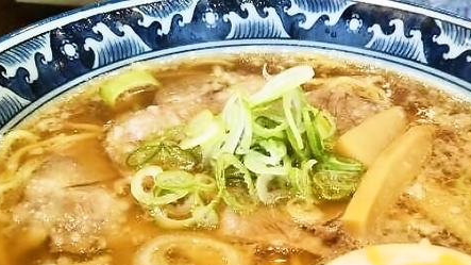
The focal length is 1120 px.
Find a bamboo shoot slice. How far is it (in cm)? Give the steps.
Pixel: (372, 135)
Opposite edges: (341, 154), (405, 114)
Apparent size = sqrt((405 - 341)^2 + (154 - 114)^2) = 75 px
Real size ≈ 2.0 cm
Distance from the camera = focal length * real size / apparent size = 1120 * 2.0 / 75 = 29.9 cm
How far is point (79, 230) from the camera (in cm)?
27.1
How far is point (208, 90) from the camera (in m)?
0.321
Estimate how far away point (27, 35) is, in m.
0.308
